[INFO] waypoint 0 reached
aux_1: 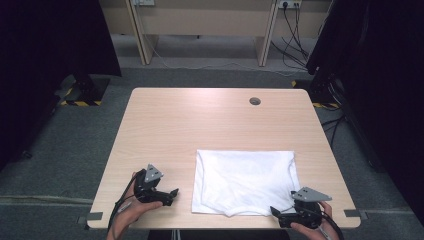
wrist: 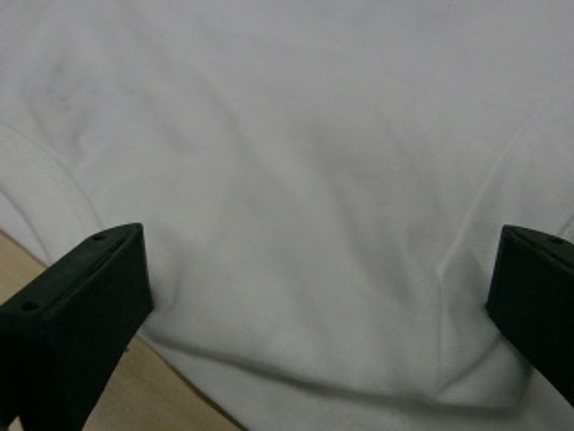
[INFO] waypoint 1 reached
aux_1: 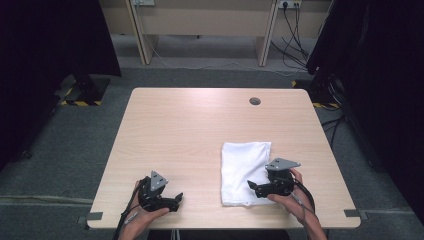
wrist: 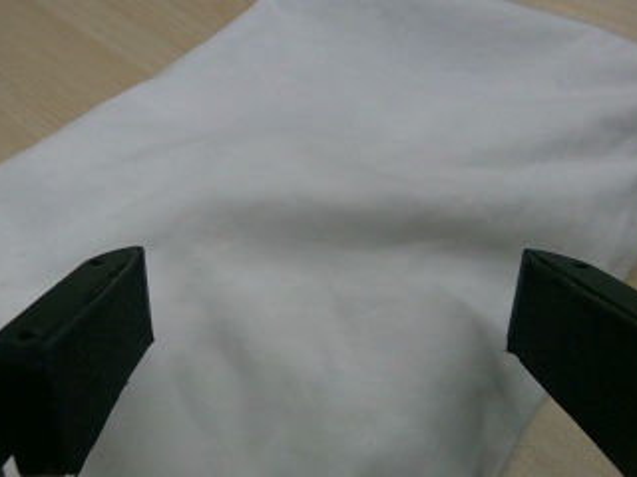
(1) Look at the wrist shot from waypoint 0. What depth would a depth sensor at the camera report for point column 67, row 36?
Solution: 16.3 centimetres
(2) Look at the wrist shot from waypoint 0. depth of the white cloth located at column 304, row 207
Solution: 10.3 centimetres
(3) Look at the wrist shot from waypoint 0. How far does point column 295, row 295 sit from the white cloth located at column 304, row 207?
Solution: 2.4 centimetres
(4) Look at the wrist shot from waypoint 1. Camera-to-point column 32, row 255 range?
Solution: 13.2 centimetres
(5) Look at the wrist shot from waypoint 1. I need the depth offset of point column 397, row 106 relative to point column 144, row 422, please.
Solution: 5.6 centimetres
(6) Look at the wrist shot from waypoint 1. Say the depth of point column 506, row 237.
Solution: 14.2 centimetres
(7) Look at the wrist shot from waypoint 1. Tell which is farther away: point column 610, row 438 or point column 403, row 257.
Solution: Point column 403, row 257
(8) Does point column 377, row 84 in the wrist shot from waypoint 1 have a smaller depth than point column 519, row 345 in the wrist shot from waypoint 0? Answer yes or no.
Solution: No
